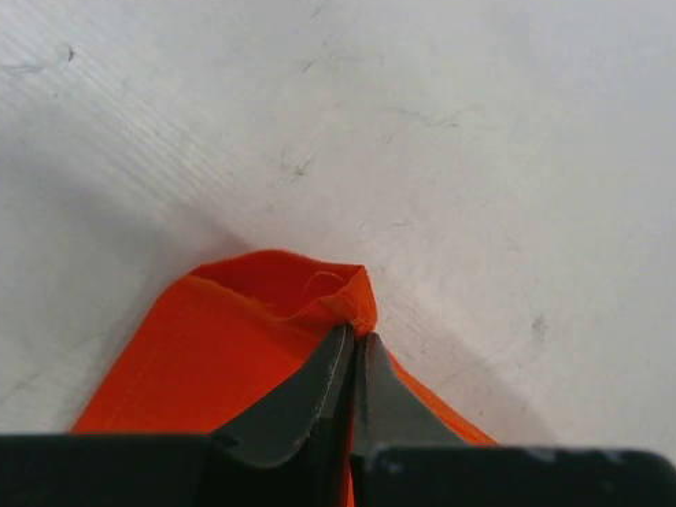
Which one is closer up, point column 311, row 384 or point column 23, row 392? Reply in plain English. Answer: Should be point column 311, row 384.
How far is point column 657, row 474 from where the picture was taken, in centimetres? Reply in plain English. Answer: 3.1cm.
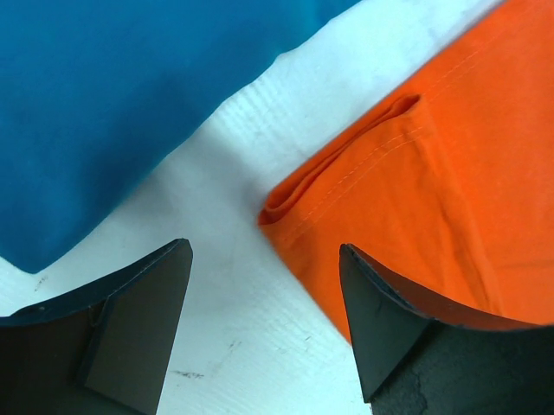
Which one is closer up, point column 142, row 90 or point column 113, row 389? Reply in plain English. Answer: Should be point column 113, row 389.
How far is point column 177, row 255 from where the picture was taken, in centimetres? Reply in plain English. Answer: 13.2cm.
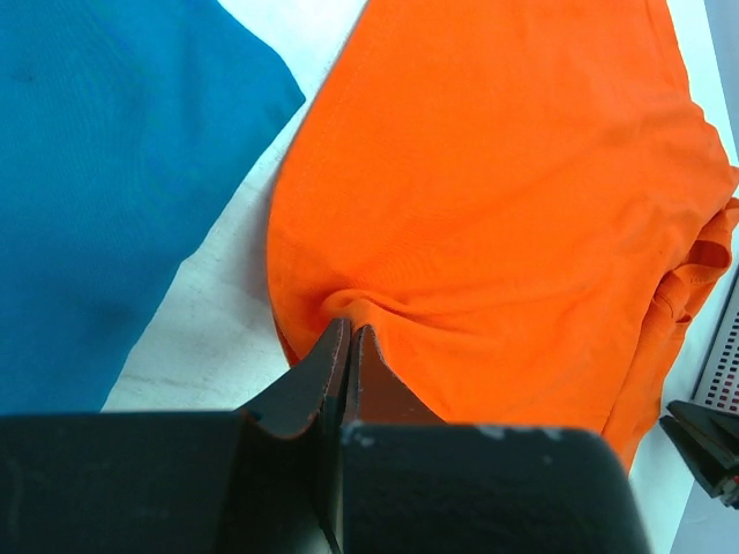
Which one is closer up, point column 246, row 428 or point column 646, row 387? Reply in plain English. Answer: Should be point column 246, row 428.
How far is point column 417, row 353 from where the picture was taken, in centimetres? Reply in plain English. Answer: 24.9cm.
